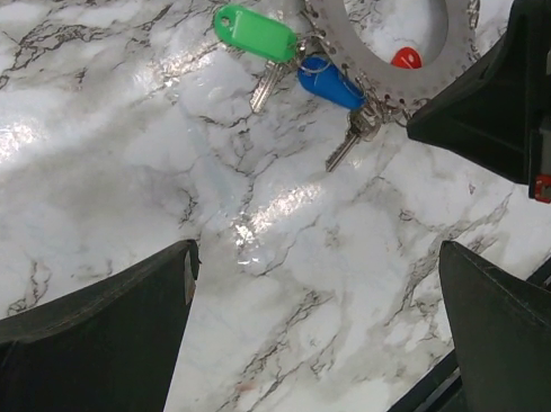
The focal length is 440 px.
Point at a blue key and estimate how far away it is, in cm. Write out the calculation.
Pixel: (326, 82)
Opposite edges: (301, 67), (364, 99)
Size in the image = √((364 - 301)² + (99 - 67)²) = 71 px
Physical size ≈ 4.5 cm
Depth = focal length · physical size / size in the image = 440 · 4.5 / 71 = 27.9 cm
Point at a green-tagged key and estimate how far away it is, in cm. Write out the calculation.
Pixel: (246, 29)
Opposite edges: (214, 17), (295, 49)
Size in the image = √((295 - 214)² + (49 - 17)²) = 87 px
Physical size ≈ 4.9 cm
Depth = focal length · physical size / size in the image = 440 · 4.9 / 87 = 24.8 cm
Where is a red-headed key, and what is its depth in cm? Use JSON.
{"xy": [406, 57], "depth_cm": 30.2}
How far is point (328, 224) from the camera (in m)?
0.288
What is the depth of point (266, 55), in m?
0.255
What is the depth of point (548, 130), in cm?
18.4
